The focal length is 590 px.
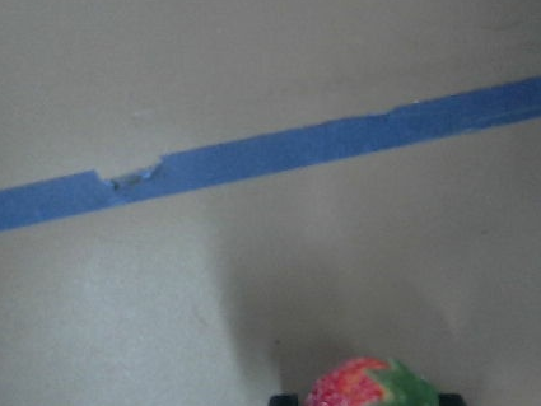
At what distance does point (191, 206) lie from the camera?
151 millimetres

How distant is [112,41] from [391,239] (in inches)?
3.31

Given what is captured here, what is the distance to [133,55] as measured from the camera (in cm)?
14.7

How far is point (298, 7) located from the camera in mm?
144

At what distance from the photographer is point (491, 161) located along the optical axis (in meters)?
0.147

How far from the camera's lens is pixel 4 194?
0.152 metres

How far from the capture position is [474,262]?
150 mm

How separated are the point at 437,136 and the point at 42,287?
0.107m

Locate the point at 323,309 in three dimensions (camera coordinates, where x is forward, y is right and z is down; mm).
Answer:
(153, 14, 28)

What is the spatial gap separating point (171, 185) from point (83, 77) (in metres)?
0.033

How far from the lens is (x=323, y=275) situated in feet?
0.499

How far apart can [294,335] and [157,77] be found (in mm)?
74

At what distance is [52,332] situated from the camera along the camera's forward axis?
0.157m

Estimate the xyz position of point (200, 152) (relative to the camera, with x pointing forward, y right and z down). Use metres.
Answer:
(0.149, -0.017, -0.013)

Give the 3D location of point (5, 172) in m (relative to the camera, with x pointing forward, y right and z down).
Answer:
(0.152, -0.065, -0.007)

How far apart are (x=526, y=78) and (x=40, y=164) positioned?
0.402 feet

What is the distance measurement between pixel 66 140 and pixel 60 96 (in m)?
0.011

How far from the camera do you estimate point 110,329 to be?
0.156 m
